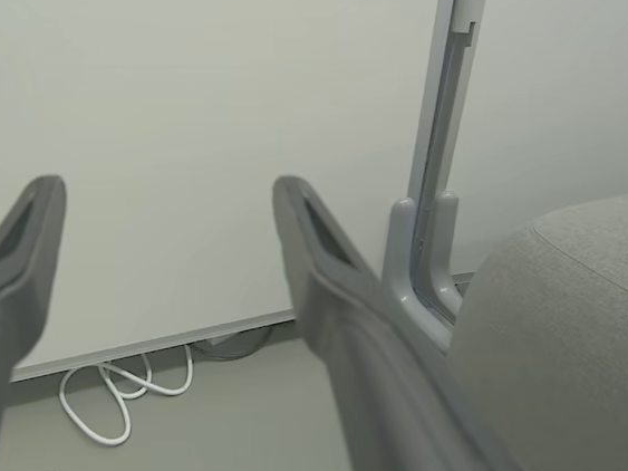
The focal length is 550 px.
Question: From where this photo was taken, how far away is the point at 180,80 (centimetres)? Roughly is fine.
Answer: 62 centimetres

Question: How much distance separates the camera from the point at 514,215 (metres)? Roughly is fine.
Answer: 1.03 metres

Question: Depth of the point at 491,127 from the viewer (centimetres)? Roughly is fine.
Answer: 91 centimetres

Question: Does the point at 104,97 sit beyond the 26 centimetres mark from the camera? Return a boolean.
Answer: true

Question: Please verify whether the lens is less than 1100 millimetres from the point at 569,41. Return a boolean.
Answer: true

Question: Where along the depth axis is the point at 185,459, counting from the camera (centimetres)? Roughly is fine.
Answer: 72 centimetres

